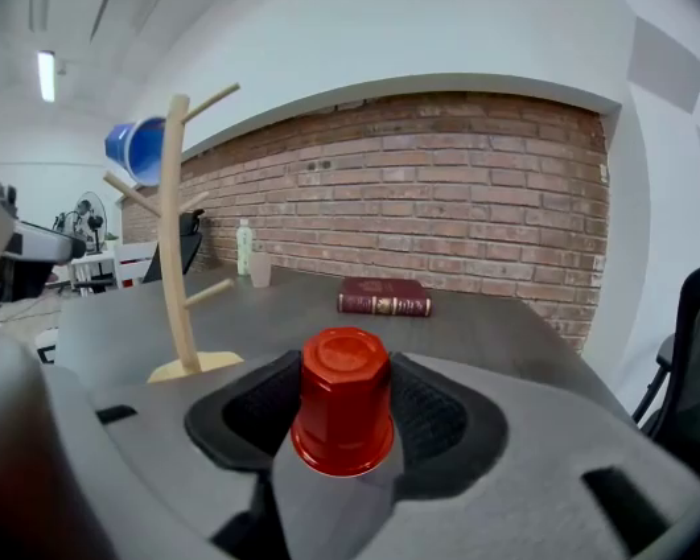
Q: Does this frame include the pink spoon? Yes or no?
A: no
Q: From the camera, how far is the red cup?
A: 10.2 cm
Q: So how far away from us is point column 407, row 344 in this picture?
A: 35.6 cm
